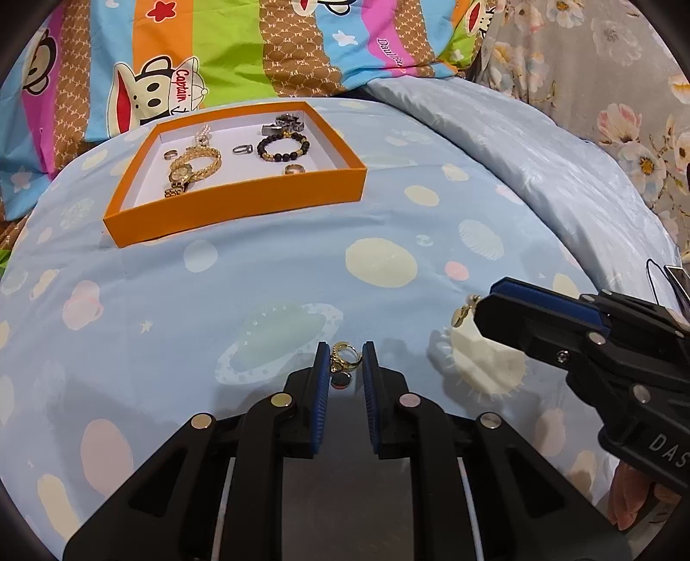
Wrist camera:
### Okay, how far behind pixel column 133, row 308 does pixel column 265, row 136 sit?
~148 millimetres

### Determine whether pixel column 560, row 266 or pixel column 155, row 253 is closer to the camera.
pixel column 155, row 253

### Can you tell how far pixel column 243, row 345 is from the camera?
~130 millimetres

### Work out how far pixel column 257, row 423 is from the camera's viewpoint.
~64 millimetres

